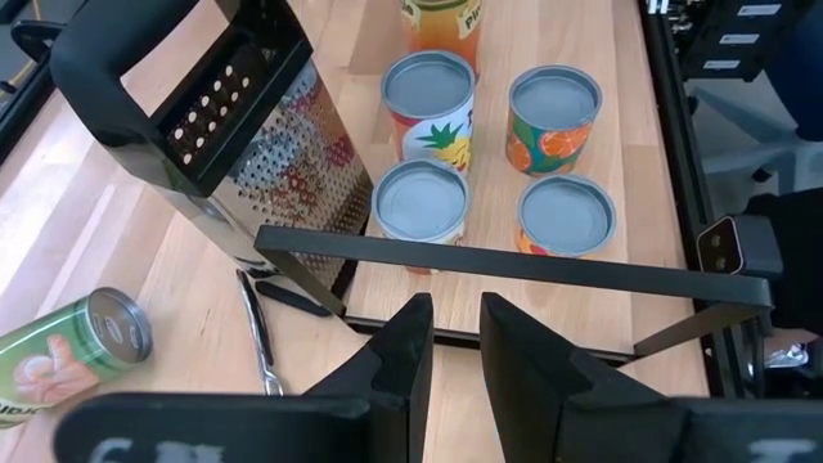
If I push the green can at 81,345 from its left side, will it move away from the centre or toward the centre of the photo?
toward the centre
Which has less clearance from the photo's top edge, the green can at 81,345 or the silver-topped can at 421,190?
the silver-topped can
